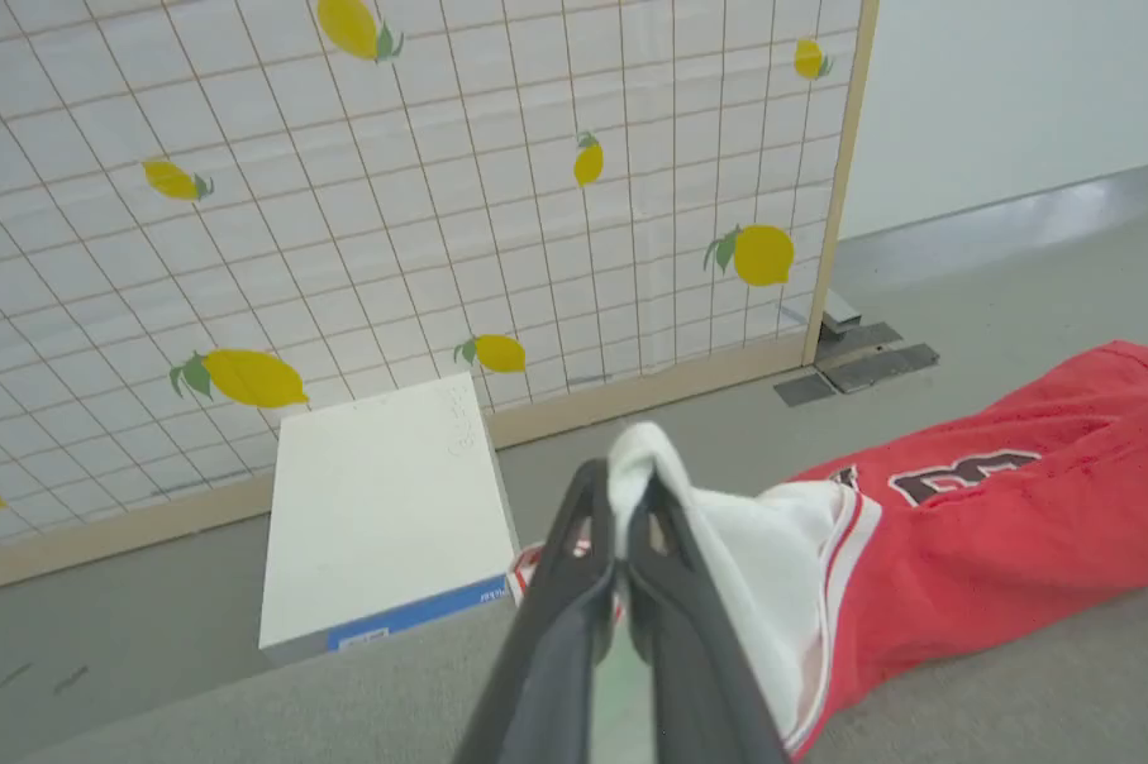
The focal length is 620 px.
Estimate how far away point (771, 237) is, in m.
0.741
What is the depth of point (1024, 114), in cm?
95.2
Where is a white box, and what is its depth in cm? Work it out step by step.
Pixel: (390, 520)
Opposite edges: (269, 544), (502, 485)
Size in the image = sqrt((502 - 269)**2 + (544 - 485)**2) = 240 px
Actual size ~ 23.1 cm
Distance from the camera = focal length * actual size / size in the image = 620 * 23.1 / 240 = 59.7 cm
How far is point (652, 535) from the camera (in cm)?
8.7
